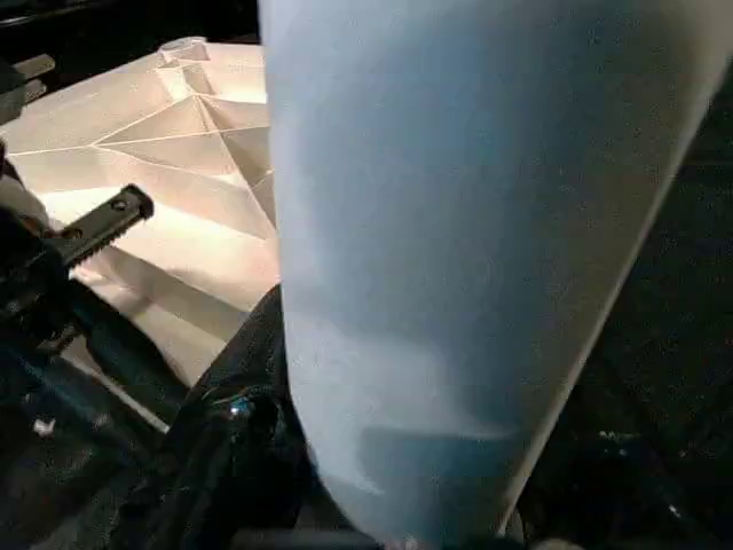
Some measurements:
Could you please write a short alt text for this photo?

A large, pale, tapered piece fills the foreground, with a cream ribbed panel and dark mechanical parts behind it.

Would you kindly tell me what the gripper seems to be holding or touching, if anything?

It seems to be touching a big whitish piece with a smooth surface that narrows toward the bottom, though the contact itself is hard to see.

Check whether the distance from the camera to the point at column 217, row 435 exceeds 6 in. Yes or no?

no

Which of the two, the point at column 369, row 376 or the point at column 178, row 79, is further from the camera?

the point at column 178, row 79

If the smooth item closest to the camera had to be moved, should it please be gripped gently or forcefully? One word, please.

Gently

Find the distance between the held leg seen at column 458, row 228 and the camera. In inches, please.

~1.8 in

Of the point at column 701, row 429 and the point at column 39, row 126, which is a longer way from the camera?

the point at column 39, row 126

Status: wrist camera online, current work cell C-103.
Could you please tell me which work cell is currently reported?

The current work cell is C-103.

